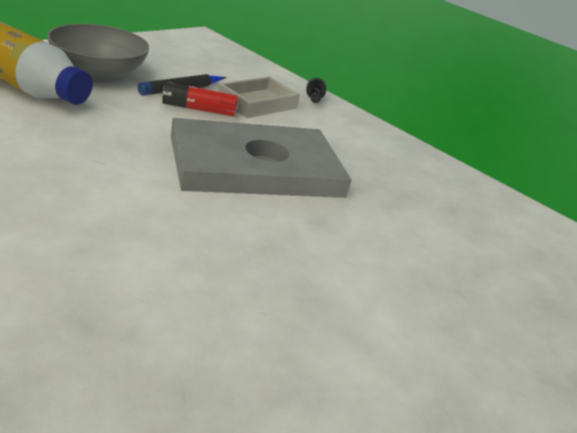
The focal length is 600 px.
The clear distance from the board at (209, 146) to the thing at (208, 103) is 4.2 cm.
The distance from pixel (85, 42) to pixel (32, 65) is 12.9 cm.
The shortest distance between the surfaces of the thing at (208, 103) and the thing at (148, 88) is 0.8 cm.
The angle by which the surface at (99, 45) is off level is 49 degrees.
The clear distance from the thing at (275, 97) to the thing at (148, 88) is 2.4 cm.
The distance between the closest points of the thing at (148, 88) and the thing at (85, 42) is 1.5 cm.
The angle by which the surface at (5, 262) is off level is 0 degrees.
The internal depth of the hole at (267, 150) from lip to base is 1.6 cm.
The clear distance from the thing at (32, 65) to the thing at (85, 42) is 0.9 cm.
